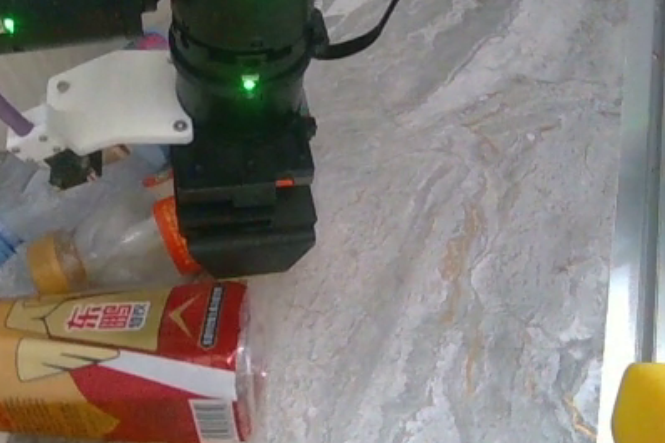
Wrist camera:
Which horizontal side of the robot's hand does the red-label bottle seen at (x=109, y=363) occupy in the photo?
A: right B: left
B
If the gripper were moved 60 mm forward, would its fingertips pass beyond the red-label bottle seen at (x=109, y=363)?
A: No B: Yes
A
